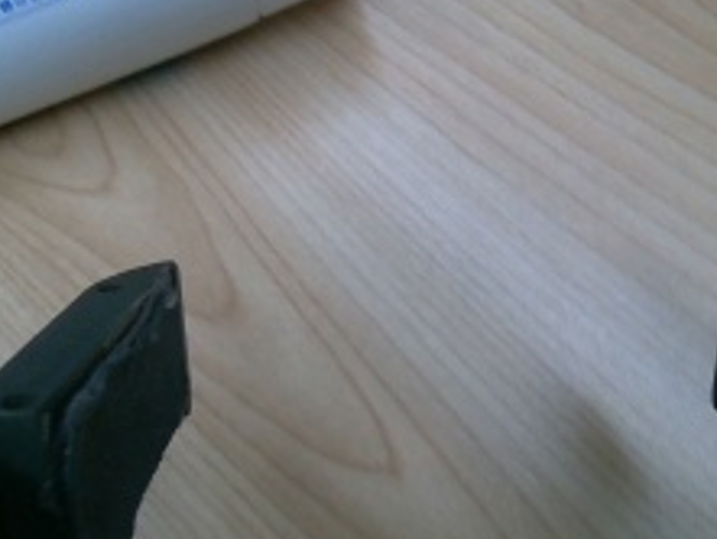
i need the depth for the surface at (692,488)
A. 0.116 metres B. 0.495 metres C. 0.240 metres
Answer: A
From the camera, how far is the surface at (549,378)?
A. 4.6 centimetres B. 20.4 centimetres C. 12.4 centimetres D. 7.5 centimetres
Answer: C
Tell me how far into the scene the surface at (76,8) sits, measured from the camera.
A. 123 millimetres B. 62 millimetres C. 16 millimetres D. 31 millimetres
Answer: A
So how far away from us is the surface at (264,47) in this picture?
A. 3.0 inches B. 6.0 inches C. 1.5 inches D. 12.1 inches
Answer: B
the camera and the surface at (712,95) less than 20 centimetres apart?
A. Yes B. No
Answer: A
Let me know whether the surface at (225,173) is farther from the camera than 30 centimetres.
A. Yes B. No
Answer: B
